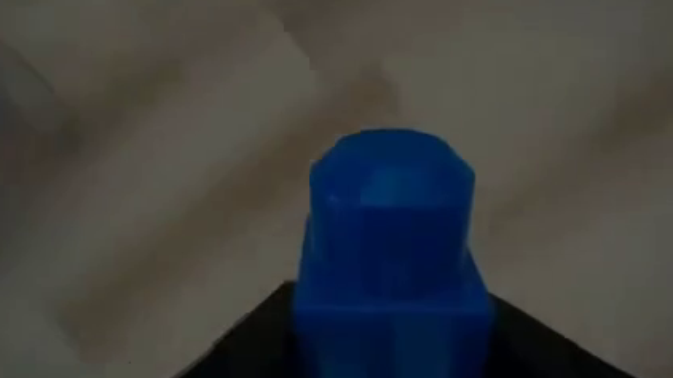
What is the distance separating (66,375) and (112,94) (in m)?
0.14

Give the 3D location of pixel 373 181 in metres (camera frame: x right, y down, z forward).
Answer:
(0.006, -0.001, 0.079)

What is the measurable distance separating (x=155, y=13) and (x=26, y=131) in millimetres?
81

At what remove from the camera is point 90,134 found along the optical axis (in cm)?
24.1

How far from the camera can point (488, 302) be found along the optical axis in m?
0.08

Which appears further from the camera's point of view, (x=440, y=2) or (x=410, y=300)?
(x=440, y=2)

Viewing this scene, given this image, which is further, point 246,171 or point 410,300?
point 246,171

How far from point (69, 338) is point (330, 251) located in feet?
0.72

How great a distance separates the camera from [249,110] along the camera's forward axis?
244 mm

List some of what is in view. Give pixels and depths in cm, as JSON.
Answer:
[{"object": "blue block", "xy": [393, 297], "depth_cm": 7.9}]

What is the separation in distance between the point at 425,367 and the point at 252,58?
0.19 metres

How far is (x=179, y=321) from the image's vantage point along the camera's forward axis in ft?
0.82

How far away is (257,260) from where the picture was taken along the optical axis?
0.820 ft

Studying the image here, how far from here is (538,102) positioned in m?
0.25

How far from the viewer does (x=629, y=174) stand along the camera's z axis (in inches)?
10.03

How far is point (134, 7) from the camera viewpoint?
237 millimetres

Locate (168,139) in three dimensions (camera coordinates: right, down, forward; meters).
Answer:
(-0.079, -0.023, 0.243)

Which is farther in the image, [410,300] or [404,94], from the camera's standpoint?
[404,94]
